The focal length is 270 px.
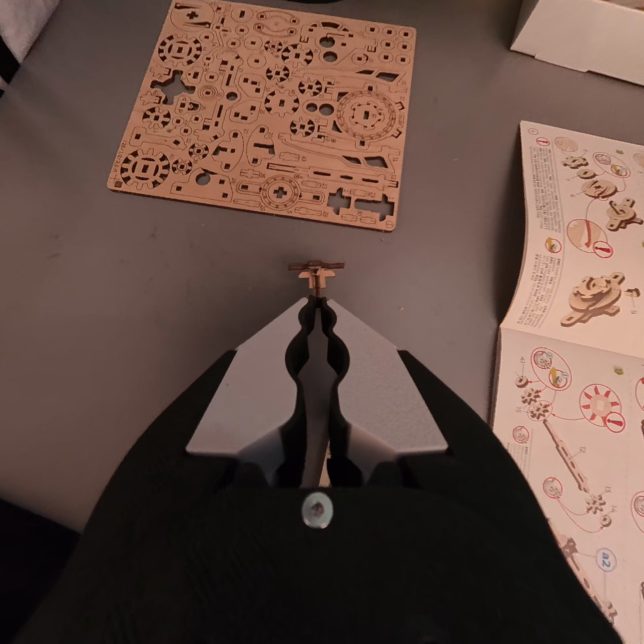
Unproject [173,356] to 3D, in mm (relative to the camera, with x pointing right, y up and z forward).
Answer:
(-82, -19, 150)

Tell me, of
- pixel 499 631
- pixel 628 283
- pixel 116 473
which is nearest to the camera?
pixel 499 631

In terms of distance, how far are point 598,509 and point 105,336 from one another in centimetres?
27.6

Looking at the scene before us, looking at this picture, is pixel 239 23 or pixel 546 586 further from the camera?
pixel 239 23

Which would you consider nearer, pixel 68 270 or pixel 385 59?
pixel 68 270

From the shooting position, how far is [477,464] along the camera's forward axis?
0.200ft

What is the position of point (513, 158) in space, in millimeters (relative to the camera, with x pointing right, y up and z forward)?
(127, 109, 180)

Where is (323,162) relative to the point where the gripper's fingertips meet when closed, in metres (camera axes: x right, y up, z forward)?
(0.003, 0.090, 0.021)

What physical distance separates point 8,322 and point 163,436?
16.2 centimetres

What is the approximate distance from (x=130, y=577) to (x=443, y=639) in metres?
0.05

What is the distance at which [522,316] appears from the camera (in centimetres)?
15.1

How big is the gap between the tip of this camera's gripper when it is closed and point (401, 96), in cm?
15.6

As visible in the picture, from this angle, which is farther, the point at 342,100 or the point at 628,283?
the point at 342,100

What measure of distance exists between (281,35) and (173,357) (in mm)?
237

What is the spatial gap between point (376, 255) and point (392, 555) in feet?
0.48

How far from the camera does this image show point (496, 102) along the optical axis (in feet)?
0.62

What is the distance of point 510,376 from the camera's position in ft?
0.49

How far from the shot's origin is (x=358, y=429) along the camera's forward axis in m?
0.07

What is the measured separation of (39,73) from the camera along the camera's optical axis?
0.611 feet

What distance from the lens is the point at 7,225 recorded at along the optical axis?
6.42 inches

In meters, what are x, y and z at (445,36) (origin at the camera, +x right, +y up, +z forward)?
(0.092, 0.212, 0.200)

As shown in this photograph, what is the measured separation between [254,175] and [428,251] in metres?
0.12

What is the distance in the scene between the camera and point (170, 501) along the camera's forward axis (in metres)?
0.06

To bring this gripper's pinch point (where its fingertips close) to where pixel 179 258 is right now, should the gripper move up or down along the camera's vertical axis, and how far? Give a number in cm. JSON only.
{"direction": "up", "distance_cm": 2.5}

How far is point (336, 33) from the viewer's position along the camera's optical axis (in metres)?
0.20

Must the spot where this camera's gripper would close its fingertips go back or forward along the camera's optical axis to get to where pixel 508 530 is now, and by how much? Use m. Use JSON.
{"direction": "back", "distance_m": 0.102}

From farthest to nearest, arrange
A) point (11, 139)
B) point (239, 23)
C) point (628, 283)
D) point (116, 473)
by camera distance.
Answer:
point (239, 23)
point (11, 139)
point (628, 283)
point (116, 473)
